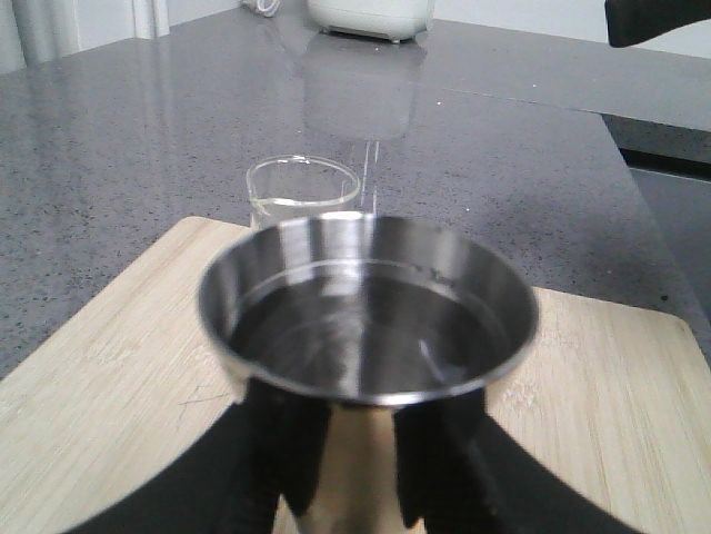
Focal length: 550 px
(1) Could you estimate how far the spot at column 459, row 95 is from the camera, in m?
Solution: approx. 0.689 m
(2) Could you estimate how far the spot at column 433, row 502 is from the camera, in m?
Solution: approx. 0.082 m
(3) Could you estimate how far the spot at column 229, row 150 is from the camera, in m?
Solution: approx. 0.459 m
